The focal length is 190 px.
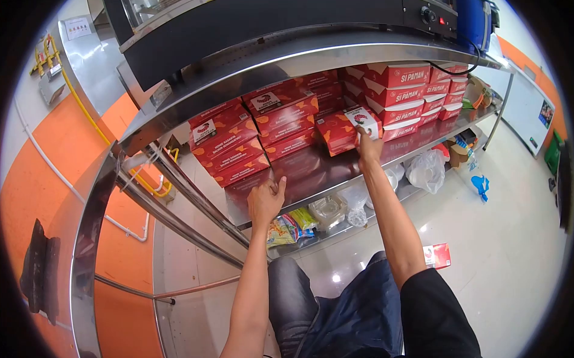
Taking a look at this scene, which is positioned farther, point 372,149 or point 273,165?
point 273,165

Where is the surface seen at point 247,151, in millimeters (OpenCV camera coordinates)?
(-107, -76, 502)

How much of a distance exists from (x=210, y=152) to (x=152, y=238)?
1.005 metres

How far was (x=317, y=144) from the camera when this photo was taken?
1.973 feet

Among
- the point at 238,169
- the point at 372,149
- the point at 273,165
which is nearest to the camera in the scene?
the point at 372,149

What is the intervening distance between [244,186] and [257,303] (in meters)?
0.373

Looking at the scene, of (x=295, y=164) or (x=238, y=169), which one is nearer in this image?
(x=238, y=169)

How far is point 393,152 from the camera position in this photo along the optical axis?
0.581 m

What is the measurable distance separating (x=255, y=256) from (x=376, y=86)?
0.529 metres

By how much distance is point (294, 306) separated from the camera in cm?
46.7

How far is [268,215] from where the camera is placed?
435 mm

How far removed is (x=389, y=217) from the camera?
0.329 metres

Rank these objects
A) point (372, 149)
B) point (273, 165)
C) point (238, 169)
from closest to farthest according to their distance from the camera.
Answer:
point (372, 149)
point (238, 169)
point (273, 165)

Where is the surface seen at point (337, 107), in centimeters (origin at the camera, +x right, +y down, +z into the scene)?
(19.2, -27.6, 65.9)

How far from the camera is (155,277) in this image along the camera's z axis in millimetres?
827

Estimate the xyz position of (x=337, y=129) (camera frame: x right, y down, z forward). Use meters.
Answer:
(0.140, -0.138, 0.492)

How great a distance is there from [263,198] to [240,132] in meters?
0.171

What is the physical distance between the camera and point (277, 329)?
0.426 meters

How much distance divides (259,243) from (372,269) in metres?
0.408

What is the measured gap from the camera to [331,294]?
0.765 metres

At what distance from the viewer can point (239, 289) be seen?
1.024 ft

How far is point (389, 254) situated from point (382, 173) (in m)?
0.176
